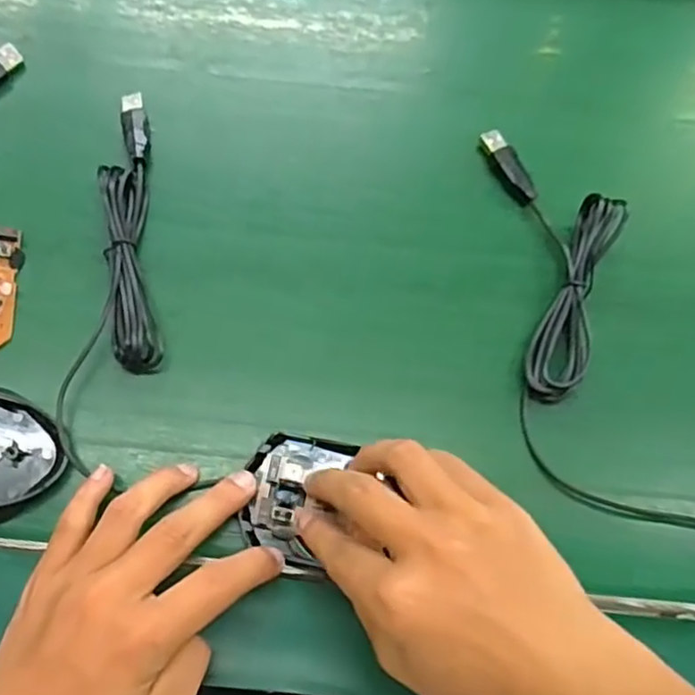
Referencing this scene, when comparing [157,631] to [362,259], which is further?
[362,259]

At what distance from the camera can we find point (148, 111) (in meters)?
0.375

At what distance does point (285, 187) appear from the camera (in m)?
0.385

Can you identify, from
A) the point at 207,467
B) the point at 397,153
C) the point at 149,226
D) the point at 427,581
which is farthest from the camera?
the point at 397,153

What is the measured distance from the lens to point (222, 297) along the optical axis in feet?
1.211

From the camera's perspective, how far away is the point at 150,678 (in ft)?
0.813

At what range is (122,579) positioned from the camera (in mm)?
261

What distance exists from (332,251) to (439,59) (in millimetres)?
134

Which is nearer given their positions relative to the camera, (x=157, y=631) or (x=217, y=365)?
(x=157, y=631)

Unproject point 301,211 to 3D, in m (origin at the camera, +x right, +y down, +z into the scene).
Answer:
(-0.028, -0.075, 0.386)

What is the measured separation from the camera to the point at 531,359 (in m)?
0.360

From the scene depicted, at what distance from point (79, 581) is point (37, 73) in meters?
0.288

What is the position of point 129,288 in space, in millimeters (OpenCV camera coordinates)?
(-112, -29, 330)

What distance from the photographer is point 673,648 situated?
13.11 inches

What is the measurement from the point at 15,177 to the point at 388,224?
211 mm

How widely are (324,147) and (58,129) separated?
5.94 inches

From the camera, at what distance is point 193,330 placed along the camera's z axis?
36.3cm

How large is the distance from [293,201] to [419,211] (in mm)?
71

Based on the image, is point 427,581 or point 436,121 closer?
point 427,581

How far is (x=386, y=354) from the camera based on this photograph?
383 millimetres

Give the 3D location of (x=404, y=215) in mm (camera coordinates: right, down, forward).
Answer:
(29, -73, 395)

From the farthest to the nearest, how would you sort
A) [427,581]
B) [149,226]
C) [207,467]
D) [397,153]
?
[397,153] → [149,226] → [207,467] → [427,581]

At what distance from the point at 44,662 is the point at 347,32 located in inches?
14.78
